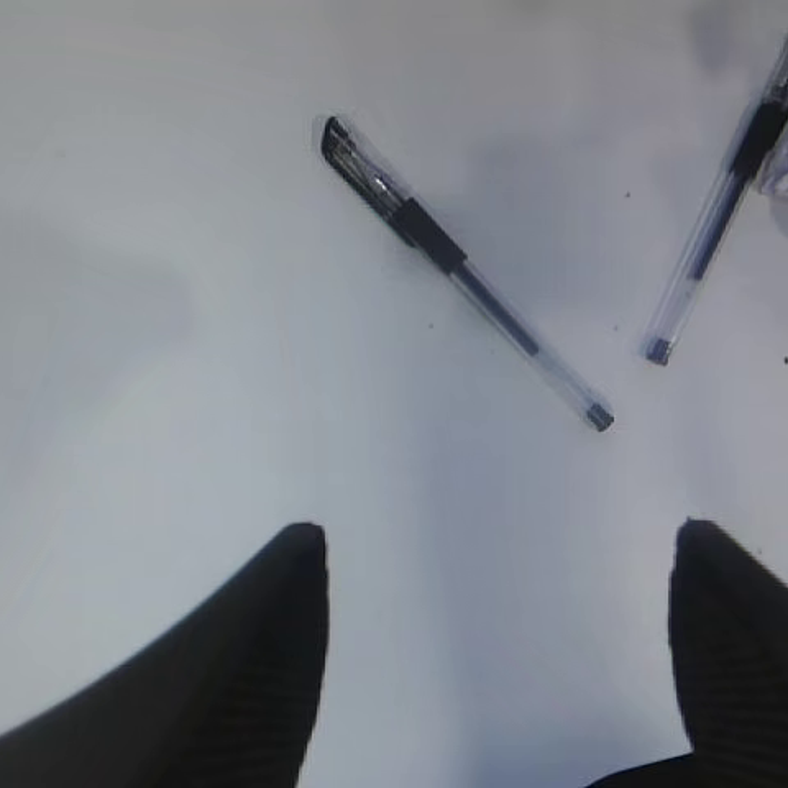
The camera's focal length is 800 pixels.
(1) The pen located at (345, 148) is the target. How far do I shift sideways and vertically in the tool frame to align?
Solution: To line the gripper up with the pen located at (345, 148) in its own frame, it should move 5.4 cm left and 4.2 cm up.
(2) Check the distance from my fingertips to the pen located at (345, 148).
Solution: Right now, the pen located at (345, 148) is 20.9 cm from the gripper tips.
